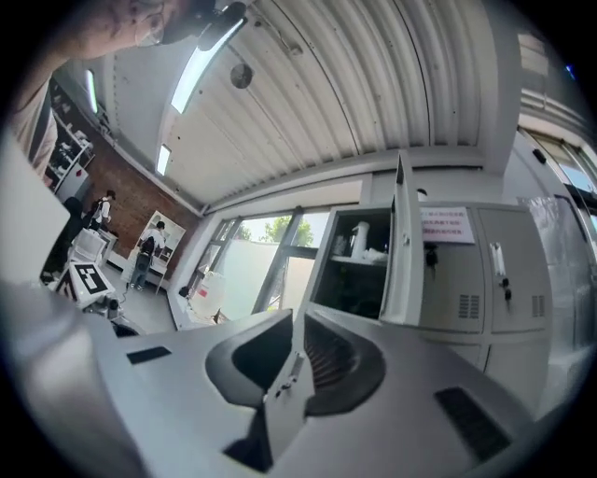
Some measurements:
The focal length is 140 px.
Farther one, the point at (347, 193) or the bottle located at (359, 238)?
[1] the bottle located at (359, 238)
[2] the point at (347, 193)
[2] the point at (347, 193)
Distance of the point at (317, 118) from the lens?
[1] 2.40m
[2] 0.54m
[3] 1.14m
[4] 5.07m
[3] 1.14m
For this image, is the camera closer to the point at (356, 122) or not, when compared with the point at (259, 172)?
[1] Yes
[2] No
[1] Yes
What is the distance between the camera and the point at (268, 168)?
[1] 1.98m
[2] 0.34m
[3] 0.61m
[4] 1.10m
[1] 1.98m
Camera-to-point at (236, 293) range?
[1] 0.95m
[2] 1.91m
[2] 1.91m
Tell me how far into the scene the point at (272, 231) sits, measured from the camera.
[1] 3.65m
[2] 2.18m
[2] 2.18m
